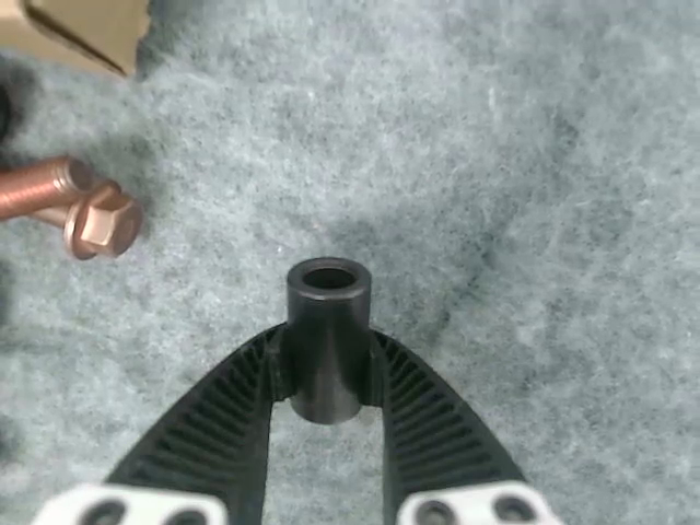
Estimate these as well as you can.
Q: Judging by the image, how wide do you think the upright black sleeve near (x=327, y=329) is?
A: 0.8 inches
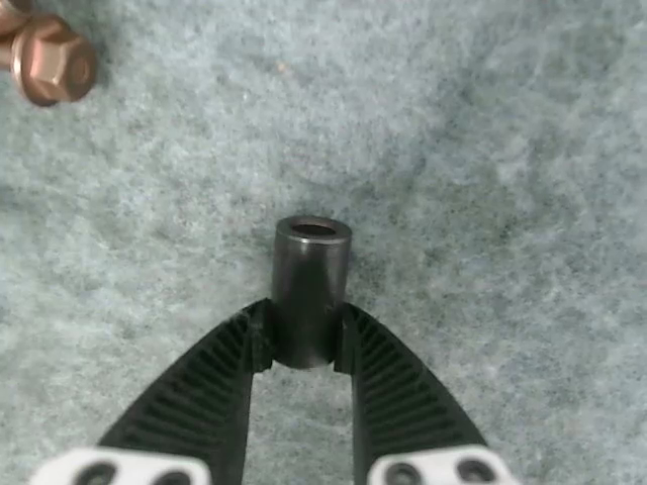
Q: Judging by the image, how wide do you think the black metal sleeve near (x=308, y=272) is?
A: 0.7 inches
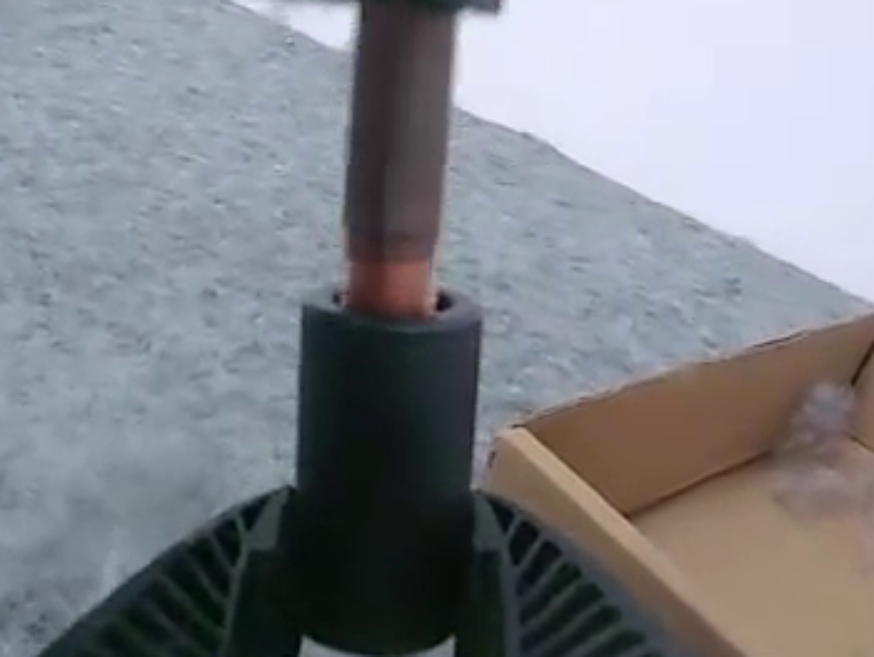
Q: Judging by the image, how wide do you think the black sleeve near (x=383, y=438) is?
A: 0.7 inches
